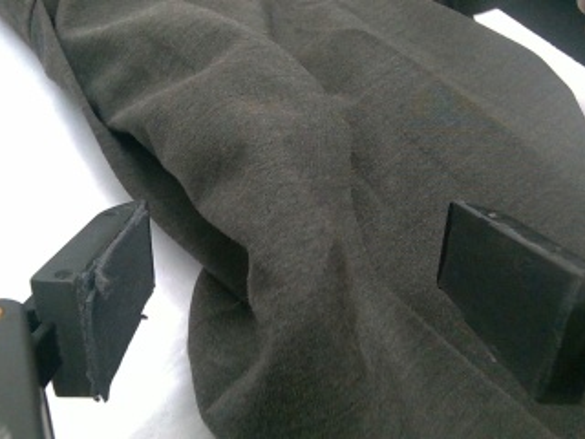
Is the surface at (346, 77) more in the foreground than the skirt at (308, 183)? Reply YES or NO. NO
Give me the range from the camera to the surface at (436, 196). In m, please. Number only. 0.172
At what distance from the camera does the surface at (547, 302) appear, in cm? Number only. 7.2
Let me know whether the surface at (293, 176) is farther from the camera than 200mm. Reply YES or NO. NO
